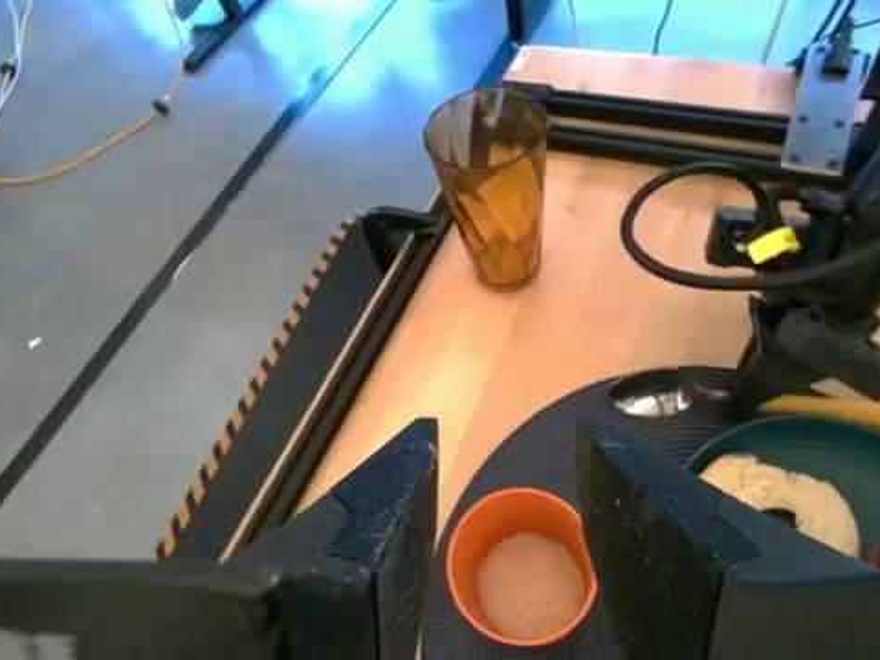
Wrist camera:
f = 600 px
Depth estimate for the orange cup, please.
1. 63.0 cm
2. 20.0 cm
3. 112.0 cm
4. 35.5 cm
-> 4
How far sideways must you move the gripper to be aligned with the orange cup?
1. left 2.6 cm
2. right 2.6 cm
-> 2
